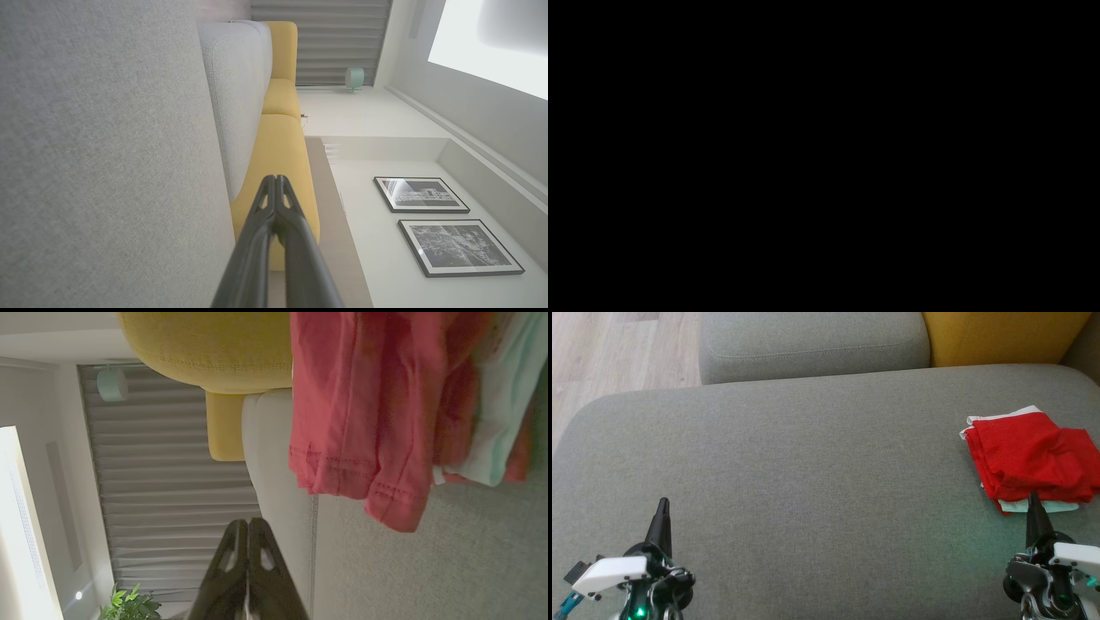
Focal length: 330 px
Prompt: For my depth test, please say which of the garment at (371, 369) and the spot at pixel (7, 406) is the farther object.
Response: The spot at pixel (7, 406)

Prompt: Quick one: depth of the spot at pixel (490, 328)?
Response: Around 0.136 m

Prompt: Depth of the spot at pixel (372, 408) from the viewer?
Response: Around 0.138 m

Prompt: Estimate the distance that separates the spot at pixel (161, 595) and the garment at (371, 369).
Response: Around 4.655 m

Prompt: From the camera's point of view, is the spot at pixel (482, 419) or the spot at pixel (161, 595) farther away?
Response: The spot at pixel (161, 595)

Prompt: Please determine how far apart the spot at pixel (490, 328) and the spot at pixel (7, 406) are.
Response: Around 3.505 m

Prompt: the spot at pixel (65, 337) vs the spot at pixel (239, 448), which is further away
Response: The spot at pixel (239, 448)

